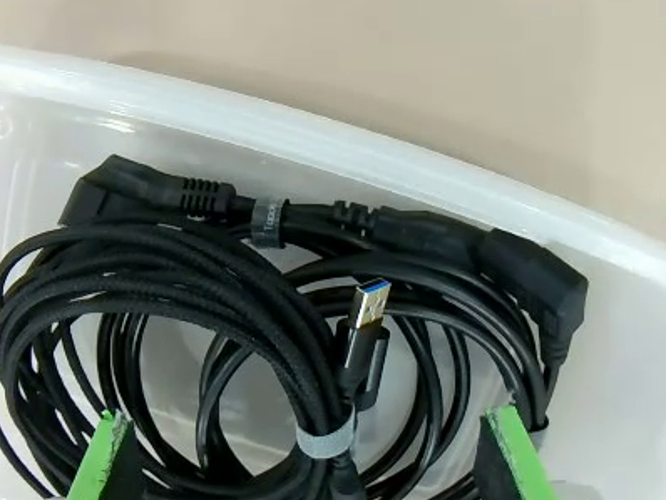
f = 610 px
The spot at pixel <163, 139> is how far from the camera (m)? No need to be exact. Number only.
0.25
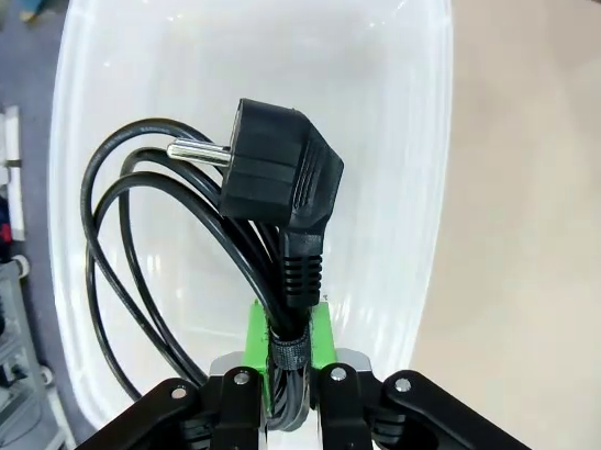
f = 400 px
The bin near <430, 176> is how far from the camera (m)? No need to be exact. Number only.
0.20
